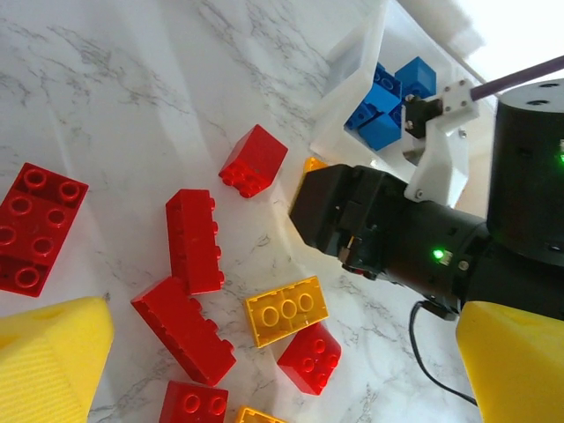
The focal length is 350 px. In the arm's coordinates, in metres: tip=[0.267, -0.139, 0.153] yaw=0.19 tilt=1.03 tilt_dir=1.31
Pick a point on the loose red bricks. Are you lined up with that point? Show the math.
Loose red bricks: pixel (195, 242)
Where the gripper would land, going straight down: (156, 326)
Gap right in the image: about 0.014 m
Gap up in the image: about 0.047 m
Image right, in the arm's axes = (cos(yaw), sin(yaw)) = (cos(0.19), sin(0.19)) = (0.982, 0.189)
Image up, in the arm's axes = (-sin(yaw), cos(yaw)) = (-0.189, 0.982)
Move = gap right * image right + gap up * image up = 0.014 * (0.982, 0.189) + 0.047 * (-0.189, 0.982) = (0.005, 0.049) m
Target = tip + move = (0.267, -0.139) + (0.005, 0.049) = (0.272, -0.090) m
Length of the move = sqrt(0.005^2 + 0.049^2) = 0.049 m
Lined up (within 0.02 m)? 0.049 >= 0.02, so no
